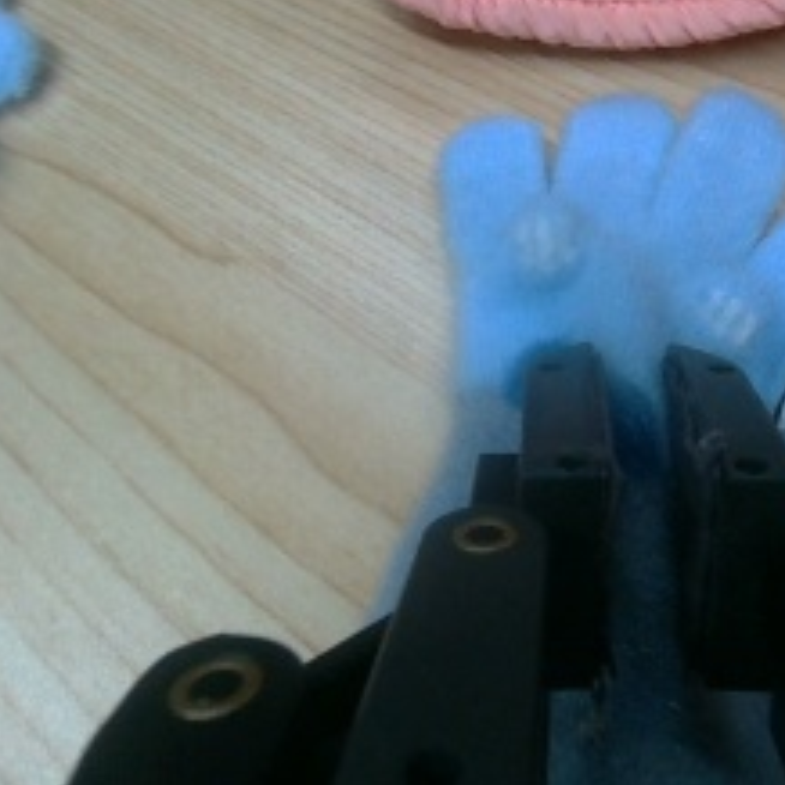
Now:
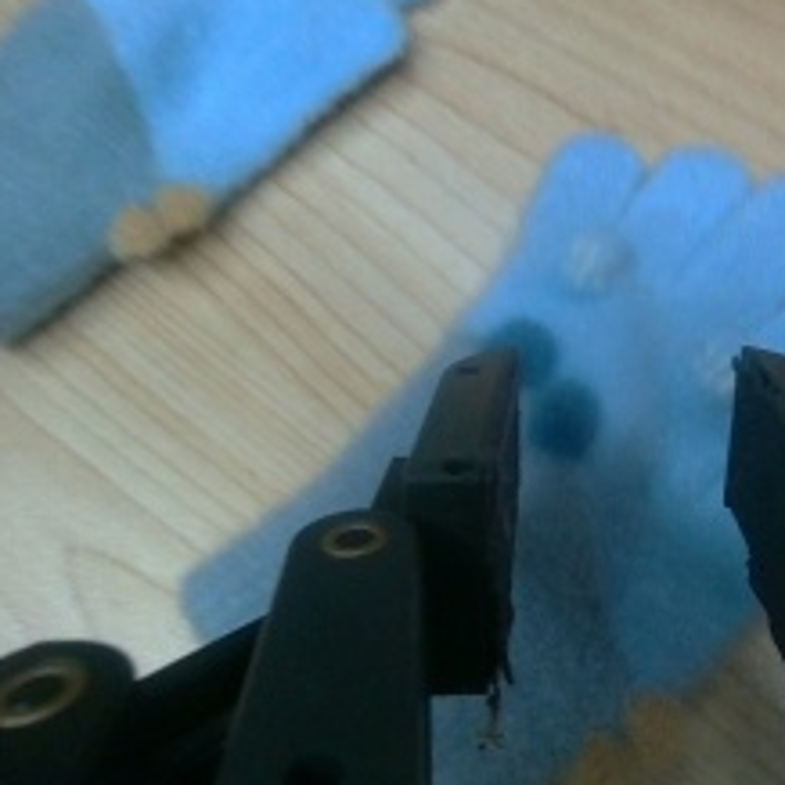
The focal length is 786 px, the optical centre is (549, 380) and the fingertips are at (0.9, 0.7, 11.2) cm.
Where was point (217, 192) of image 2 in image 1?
out of view
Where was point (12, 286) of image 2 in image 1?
out of view
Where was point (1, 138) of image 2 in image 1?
out of view
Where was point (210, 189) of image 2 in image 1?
out of view
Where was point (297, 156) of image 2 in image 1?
out of view
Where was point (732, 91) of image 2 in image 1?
[381, 200]
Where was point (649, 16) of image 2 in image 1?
[295, 108]
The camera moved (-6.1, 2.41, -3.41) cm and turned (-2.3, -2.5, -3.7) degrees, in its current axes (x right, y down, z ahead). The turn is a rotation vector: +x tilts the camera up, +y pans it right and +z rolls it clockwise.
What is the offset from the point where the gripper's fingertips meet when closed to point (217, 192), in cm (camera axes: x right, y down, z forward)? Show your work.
Match in image 1: out of view, so can't triangulate
Depth ≈ 15.3 cm
Right of the camera = (x − centre x) × depth / focal length = (217 − 549) × 15.3 / 786 = -6.5 cm
Down from the camera = (y − centre y) × depth / focal length = (192 − 380) × 15.3 / 786 = -3.7 cm
Offset = (right, down, depth) − fingertips = (-6.5, -3.7, 15.3) − (0.9, 0.7, 11.2) = (-7.4, -4.4, 4.1) cm
If I closed now, would that point be between the fingertips? no
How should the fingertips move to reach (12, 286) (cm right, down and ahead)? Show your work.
Match in image 1: out of view, so can't triangulate
Depth ≈ 14.2 cm
Right of the camera = (x − centre x) × depth / focal length = (12 − 549) × 14.2 / 786 = -9.7 cm
Down from the camera = (y − centre y) × depth / focal length = (286 − 380) × 14.2 / 786 = -1.7 cm
Offset = (right, down, depth) − fingertips = (-9.7, -1.7, 14.2) − (0.9, 0.7, 11.2) = (-10.6, -2.4, 3.0) cm
If I closed now, would that point be between the fingertips? no
